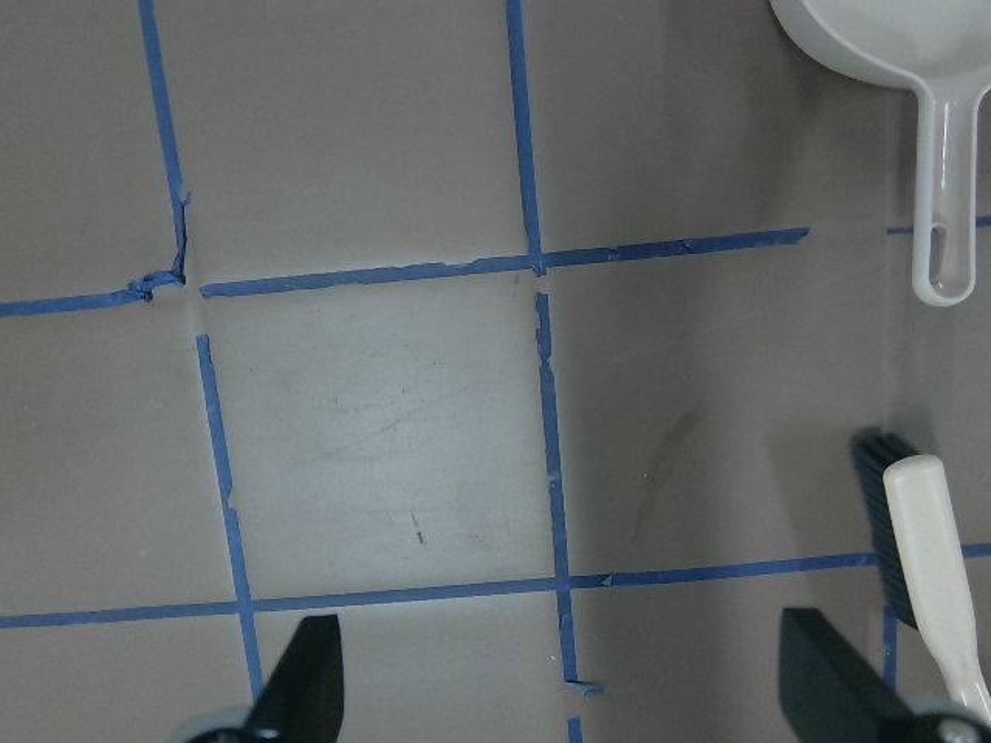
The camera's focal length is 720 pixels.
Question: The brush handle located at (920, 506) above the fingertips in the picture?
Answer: Yes.

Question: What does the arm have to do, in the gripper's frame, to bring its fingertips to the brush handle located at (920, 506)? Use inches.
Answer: Move 10.0 in right, 2.4 in down and 11.6 in forward.

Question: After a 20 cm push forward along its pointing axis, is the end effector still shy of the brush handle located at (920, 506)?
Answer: yes

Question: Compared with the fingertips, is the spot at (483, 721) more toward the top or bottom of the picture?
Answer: The spot at (483, 721) is closer to the bottom edge than the fingertips.

